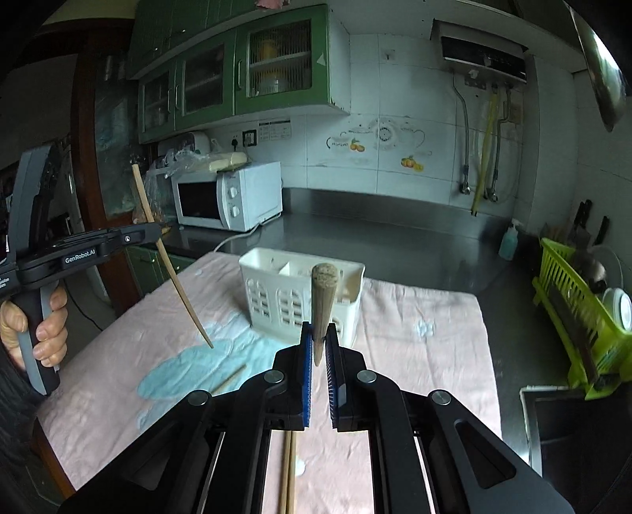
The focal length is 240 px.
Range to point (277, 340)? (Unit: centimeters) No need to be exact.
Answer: approximately 42 cm
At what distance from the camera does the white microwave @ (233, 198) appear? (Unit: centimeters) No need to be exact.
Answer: approximately 86 cm
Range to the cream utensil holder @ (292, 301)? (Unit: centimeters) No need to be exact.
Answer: approximately 37 cm
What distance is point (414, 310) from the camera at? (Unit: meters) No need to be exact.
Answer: approximately 0.49 m
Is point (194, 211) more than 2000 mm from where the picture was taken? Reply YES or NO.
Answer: NO
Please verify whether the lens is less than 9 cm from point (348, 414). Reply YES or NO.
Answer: YES
